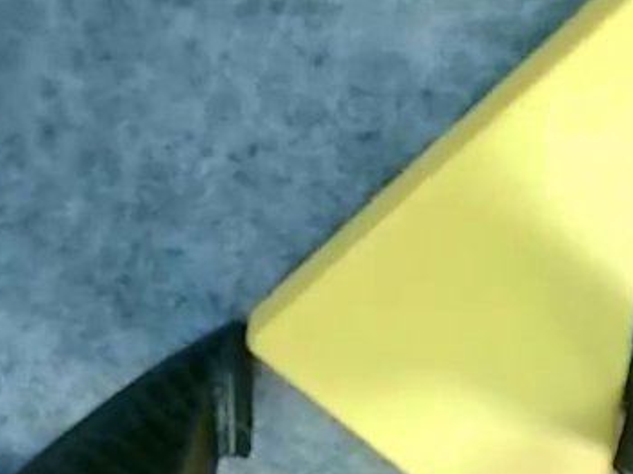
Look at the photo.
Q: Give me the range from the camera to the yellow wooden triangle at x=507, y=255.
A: approx. 10.1cm
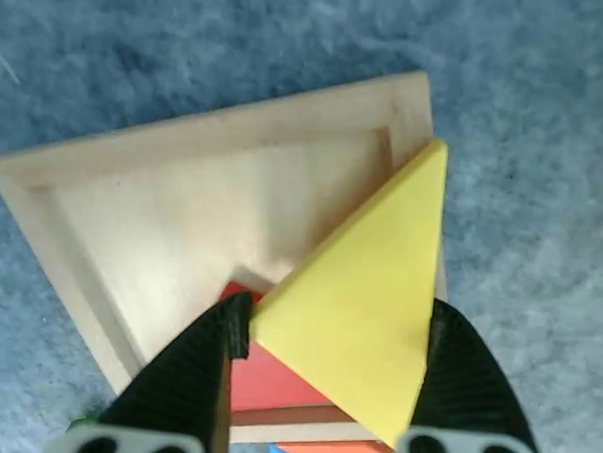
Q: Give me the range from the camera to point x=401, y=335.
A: approx. 11.1cm
